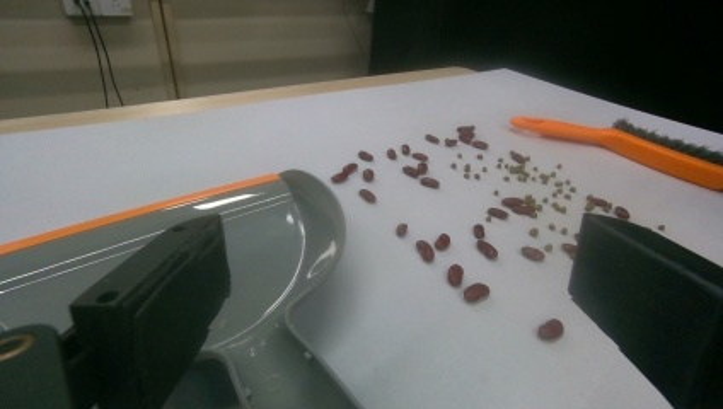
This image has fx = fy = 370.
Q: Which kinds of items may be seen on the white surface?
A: A dustpan, a brush, reddish-brown beans and small greenish pieces.
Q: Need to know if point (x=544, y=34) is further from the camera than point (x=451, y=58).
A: No
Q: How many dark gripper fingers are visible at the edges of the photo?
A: Two dark gripper fingers are visible.
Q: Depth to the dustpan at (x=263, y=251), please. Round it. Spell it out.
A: Nine inches
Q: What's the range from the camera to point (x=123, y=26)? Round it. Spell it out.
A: Forty-six inches
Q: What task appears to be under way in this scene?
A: The task appears to be sweeping up scattered beans with a brush and a dustpan.
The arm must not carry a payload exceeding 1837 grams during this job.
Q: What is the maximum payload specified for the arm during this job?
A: The maximum payload specified is 1837 grams.
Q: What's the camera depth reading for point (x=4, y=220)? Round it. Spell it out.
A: Nine inches
